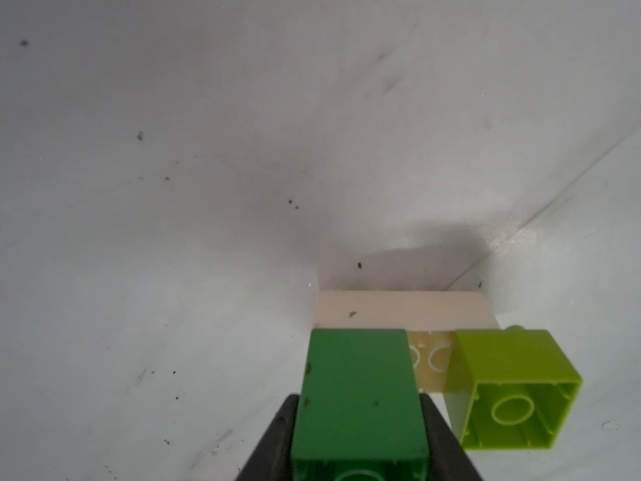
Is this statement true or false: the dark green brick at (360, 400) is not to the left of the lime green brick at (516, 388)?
false
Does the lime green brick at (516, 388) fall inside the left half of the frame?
no
